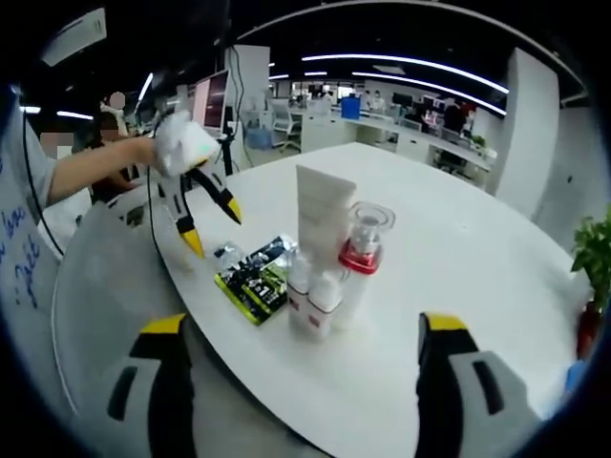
**Need depth of point (347, 111) from the camera. A rough figure will do.**
Approx. 255 cm

**Need depth of point (459, 280) from the camera. A rough figure will do.**
Approx. 29 cm

**Need depth of point (307, 80) from the camera. A rough figure will do.**
Approx. 461 cm

**Need depth of point (318, 266) from the camera. A rough figure will do.**
Approx. 18 cm

**Need depth of point (299, 360) from the camera. A rough figure will do.**
Approx. 20 cm

**Need depth of point (462, 131) from the camera. A rough figure will do.**
Approx. 270 cm

**What's the z-distance of point (251, 70) from the camera? A rough figure will do.**
Approx. 333 cm

